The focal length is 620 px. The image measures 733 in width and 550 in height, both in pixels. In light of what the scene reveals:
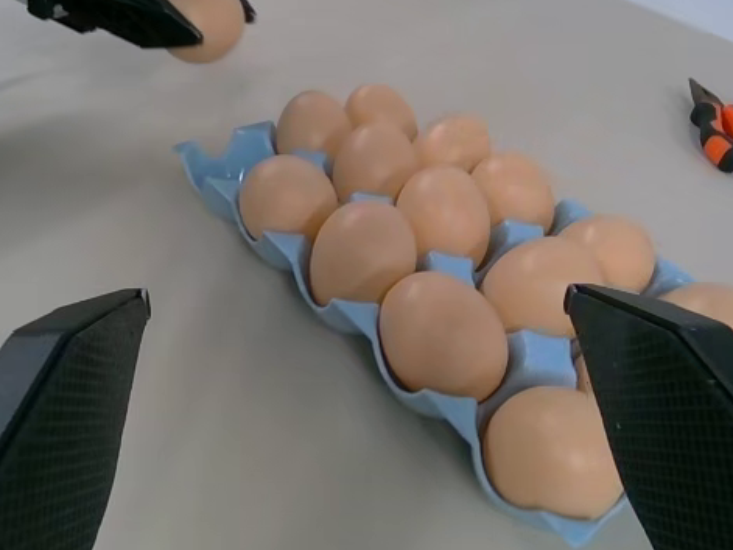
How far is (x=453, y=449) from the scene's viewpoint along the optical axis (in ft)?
0.76

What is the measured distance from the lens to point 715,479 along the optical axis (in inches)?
2.74

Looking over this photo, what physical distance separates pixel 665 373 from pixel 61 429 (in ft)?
0.24

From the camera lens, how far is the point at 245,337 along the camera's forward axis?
25.9cm

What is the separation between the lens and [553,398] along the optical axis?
19.9 centimetres

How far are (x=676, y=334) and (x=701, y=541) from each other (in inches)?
0.92

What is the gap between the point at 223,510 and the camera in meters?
0.20

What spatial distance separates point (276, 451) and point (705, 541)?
166mm

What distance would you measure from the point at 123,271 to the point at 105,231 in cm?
3.4

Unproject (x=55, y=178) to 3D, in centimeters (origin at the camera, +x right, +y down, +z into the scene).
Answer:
(-17.1, -5.3, 32.8)

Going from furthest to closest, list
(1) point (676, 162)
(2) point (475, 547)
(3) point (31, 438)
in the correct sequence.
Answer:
(1) point (676, 162), (2) point (475, 547), (3) point (31, 438)

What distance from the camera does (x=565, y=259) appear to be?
0.25 metres

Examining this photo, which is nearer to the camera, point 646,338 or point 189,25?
point 646,338

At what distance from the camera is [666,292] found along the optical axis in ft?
0.89

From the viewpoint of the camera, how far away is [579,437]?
0.19 meters

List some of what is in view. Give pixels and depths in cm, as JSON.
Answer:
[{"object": "held egg", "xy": [207, 16], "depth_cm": 30.0}, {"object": "carton", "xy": [217, 167], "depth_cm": 30.6}]

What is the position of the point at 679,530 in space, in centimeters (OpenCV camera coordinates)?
(3.7, 3.0, 7.6)

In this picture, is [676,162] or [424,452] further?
[676,162]
